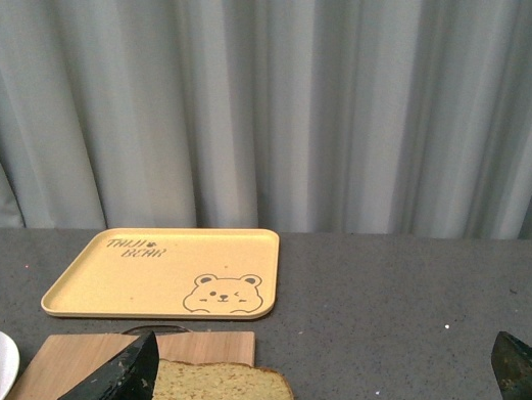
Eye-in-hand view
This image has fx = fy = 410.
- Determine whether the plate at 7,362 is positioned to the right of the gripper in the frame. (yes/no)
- No.
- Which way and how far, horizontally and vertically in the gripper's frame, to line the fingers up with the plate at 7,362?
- Left by 29.5 cm; down by 24.0 cm.
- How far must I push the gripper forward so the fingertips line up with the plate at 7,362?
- Roughly 22.7 cm.
